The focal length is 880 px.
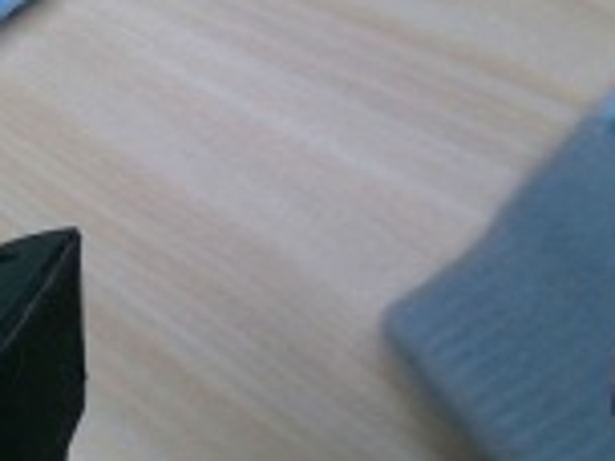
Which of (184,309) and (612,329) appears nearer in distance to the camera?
(612,329)

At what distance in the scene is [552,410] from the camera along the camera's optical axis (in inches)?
5.74

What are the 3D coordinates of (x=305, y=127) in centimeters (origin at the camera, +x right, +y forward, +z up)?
(-0.1, 19.0, 2.2)

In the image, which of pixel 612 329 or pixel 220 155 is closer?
pixel 612 329

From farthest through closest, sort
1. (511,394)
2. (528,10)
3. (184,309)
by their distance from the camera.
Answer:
(528,10) > (184,309) > (511,394)

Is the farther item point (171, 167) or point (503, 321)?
point (171, 167)

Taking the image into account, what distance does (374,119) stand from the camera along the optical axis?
7.43 inches

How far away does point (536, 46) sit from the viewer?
0.193m

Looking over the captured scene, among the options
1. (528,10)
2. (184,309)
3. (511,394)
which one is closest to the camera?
(511,394)

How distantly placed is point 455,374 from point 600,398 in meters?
0.024

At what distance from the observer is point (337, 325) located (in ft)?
0.561

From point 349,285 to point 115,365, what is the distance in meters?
0.049

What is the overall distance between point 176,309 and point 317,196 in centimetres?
3.7

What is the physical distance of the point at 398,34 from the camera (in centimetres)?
19.7

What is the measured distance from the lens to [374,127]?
7.40 inches

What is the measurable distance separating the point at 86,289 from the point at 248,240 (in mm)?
35

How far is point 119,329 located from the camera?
0.572ft

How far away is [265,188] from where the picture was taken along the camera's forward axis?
0.605 feet

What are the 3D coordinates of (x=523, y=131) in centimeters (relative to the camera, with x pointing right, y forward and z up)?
(4.5, 18.4, 2.1)

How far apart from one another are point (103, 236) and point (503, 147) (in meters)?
0.085

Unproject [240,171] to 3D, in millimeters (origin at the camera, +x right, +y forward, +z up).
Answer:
(-14, 187, 12)

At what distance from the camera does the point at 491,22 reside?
19.6cm

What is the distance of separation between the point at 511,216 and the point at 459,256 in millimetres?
14
